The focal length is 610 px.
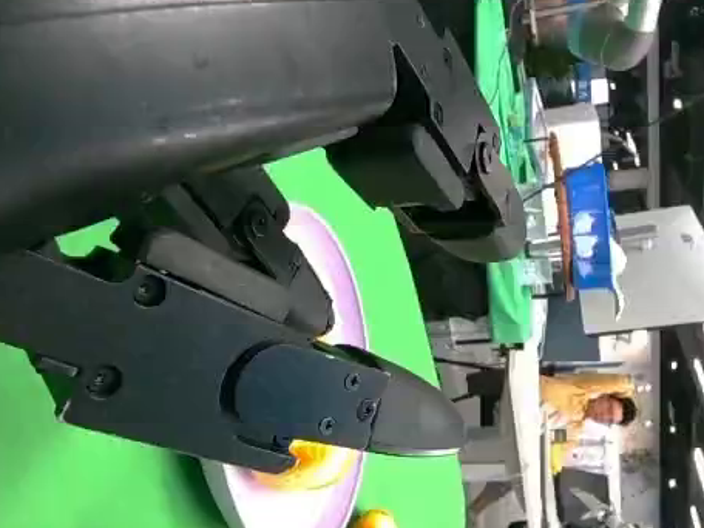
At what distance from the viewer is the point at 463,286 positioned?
1.092 metres

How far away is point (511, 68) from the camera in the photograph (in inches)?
46.30

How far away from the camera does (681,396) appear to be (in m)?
5.525

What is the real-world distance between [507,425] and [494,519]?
2.692 m

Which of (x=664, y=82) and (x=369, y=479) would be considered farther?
(x=664, y=82)

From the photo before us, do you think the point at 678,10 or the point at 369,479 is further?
the point at 678,10

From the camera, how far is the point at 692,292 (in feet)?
4.512

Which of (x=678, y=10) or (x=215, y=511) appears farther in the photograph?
(x=678, y=10)

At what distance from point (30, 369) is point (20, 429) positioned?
0.061 feet

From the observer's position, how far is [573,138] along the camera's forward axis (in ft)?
6.765

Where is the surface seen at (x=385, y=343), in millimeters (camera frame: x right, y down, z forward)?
(32, 74, 565)

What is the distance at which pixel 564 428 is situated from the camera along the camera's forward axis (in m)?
2.970

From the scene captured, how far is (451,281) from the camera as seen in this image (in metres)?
1.093

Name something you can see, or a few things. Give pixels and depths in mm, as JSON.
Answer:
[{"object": "plate", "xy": [346, 291], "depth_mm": 419}]

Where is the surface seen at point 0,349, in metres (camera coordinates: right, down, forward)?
(-0.105, 0.026, 0.191)

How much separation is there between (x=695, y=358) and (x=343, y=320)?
19.893 ft

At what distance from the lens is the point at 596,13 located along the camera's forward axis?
1.503 m

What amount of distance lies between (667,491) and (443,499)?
5.997m
